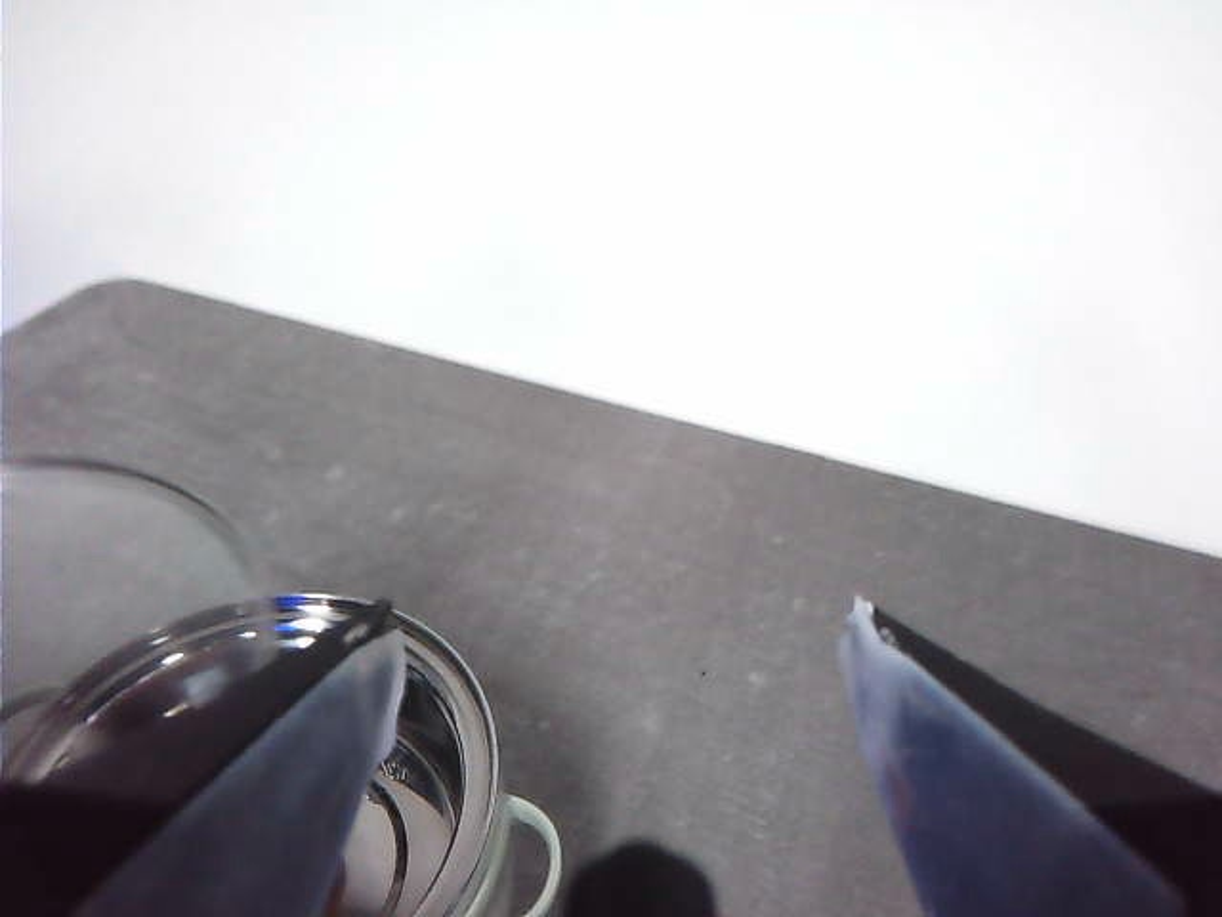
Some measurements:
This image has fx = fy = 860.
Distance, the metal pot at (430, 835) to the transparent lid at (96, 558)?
379 mm or so.

